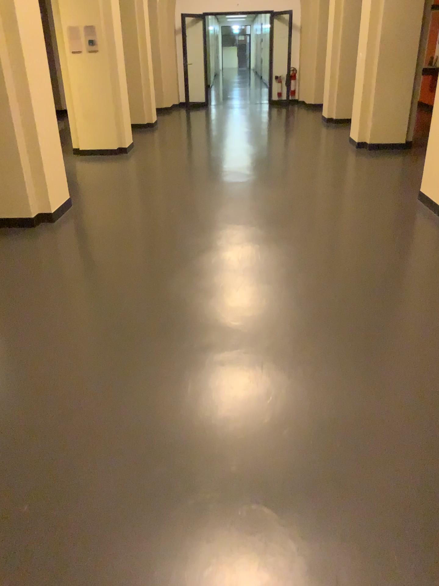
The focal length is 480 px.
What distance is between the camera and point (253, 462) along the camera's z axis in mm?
1813

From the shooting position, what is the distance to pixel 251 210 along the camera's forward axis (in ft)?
15.1

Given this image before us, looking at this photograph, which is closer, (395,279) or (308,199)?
(395,279)

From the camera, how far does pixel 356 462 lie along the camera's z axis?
1.80 meters

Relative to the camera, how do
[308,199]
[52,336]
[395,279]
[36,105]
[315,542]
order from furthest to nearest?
[308,199] → [36,105] → [395,279] → [52,336] → [315,542]

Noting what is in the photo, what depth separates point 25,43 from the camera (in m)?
3.90

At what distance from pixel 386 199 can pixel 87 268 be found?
2989 mm

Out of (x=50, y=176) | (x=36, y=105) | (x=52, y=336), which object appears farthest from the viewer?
(x=50, y=176)

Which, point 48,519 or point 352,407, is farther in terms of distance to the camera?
point 352,407

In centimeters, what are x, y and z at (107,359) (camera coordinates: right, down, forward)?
(-56, 37, 246)

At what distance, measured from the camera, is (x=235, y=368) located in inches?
92.8

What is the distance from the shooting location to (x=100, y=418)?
205 cm

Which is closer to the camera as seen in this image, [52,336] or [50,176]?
[52,336]

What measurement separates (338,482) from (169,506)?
1.97ft

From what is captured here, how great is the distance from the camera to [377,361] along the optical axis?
7.77ft

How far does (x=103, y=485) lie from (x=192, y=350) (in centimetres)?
91

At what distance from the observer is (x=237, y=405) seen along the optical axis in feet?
6.93

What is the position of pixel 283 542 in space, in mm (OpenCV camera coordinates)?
(204, 803, 1520)

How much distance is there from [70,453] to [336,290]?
1.89 metres

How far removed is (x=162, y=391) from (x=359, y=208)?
309 centimetres

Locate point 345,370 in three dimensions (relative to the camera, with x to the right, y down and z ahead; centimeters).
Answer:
(61, 40, 231)

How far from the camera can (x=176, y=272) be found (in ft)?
11.1

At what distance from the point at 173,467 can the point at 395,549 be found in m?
0.79
